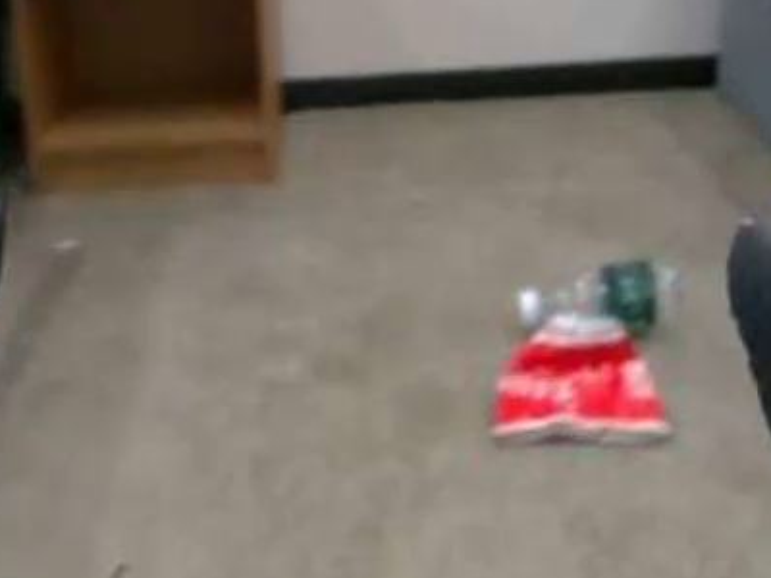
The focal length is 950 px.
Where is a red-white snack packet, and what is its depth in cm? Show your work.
Pixel: (575, 384)
Edge pixels: (500, 379), (652, 379)
Size in pixels = 652 - 500 = 152 px
True size ≈ 15.4 cm
Depth = focal length · true size / size in pixels = 950 · 15.4 / 152 = 96.2 cm
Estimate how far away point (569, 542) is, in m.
0.82
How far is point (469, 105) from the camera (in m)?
1.82
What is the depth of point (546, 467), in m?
0.91
